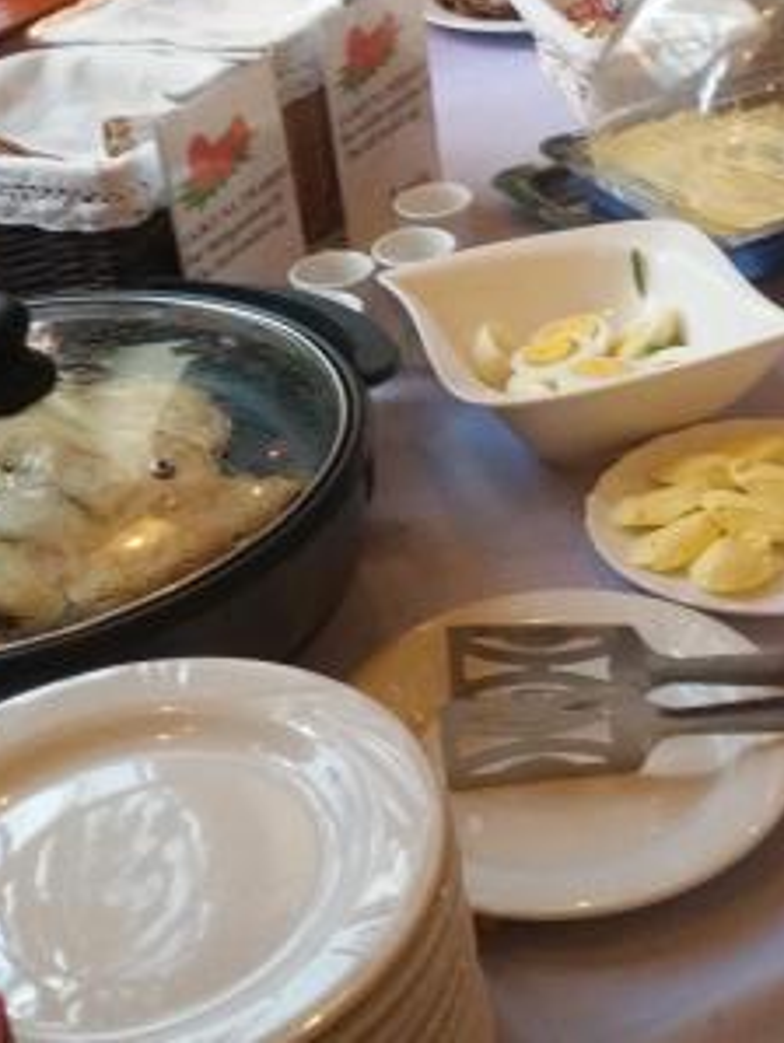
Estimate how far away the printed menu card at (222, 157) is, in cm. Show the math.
Edge pixels: (232, 64), (272, 284)
Actual size ~ 12.6 cm
Size in the image = sqrt((272 - 232)**2 + (284 - 64)**2) = 224 px
Focal length ~ 1750 px
Distance = focal length * actual size / size in the image = 1750 * 12.6 / 224 = 98.4 cm
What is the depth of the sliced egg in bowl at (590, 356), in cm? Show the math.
Edge pixels: (470, 366), (684, 336)
Actual size ~ 11.4 cm
Size in the image = sqrt((684 - 470)**2 + (366 - 336)**2) = 216 px
Distance = focal length * actual size / size in the image = 1750 * 11.4 / 216 = 92.4 cm
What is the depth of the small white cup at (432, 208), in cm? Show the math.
Edge pixels: (391, 206), (473, 206)
Actual size ~ 5.2 cm
Size in the image = 473 - 391 = 82 px
Distance = focal length * actual size / size in the image = 1750 * 5.2 / 82 = 111.0 cm
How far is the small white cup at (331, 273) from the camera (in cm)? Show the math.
Edge pixels: (288, 271), (375, 271)
Actual size ~ 5.0 cm
Size in the image = 375 - 288 = 87 px
Distance = focal length * actual size / size in the image = 1750 * 5.0 / 87 = 100.6 cm
